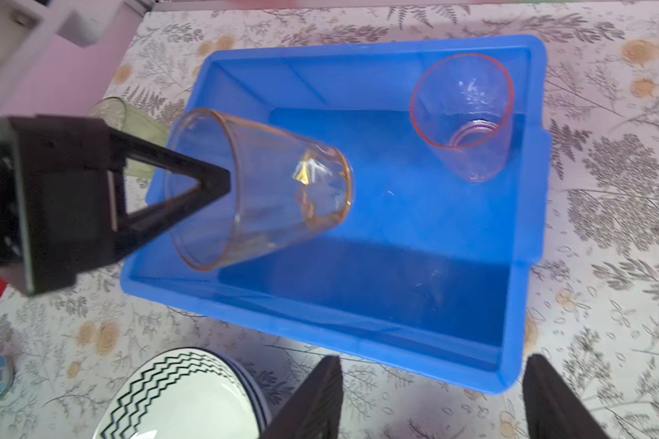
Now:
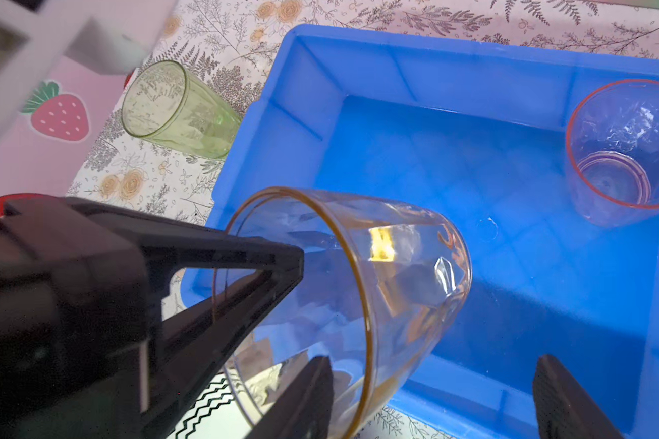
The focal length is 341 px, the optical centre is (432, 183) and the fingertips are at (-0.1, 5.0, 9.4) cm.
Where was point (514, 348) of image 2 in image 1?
[405, 293]
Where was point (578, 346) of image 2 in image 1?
[457, 282]
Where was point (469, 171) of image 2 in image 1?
[372, 156]
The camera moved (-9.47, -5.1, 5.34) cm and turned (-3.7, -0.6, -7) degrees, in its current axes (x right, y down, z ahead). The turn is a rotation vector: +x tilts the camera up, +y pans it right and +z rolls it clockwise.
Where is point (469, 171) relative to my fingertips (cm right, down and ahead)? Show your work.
In image 1: (372, 156)
Lens distortion: small
With the camera's turn undone = (372, 156) rotated by (3.7, 0.6, 7) degrees = (380, 127)
Shift in x = 380 - 469 = -89 px
Pixels from centre = 380 - 432 = -52 px
Depth = (focal length × move right - pixels from centre × move ahead) / shift = (341 × (-9.47) - (-52) × 5.34) / (-89) = (-3229.27 - (-277.68)) / (-89) = -2951.59 / (-89) = 33.2 cm
Right of the camera = (x - centre x) × depth / focal length = (469 - 432) × 33.2 / 341 = 3.6 cm
Down from the camera = (y - centre y) × depth / focal length = (171 - 183) × 33.2 / 341 = -1.2 cm
From the fingertips = (right, down, depth) - fingertips = (3.6, -1.2, 33.2) - (-0.1, 5.0, 9.4) = (3.7, -6.2, 23.8) cm
Between the fingers? no
